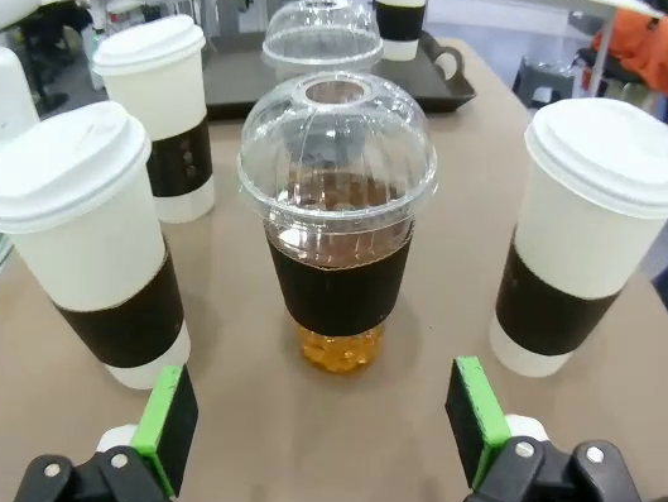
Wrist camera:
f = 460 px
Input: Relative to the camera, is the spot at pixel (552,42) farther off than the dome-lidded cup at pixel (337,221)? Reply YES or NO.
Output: YES.
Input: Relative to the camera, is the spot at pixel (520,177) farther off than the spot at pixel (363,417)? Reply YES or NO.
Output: YES.
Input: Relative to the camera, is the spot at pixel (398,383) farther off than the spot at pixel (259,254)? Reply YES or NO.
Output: NO.
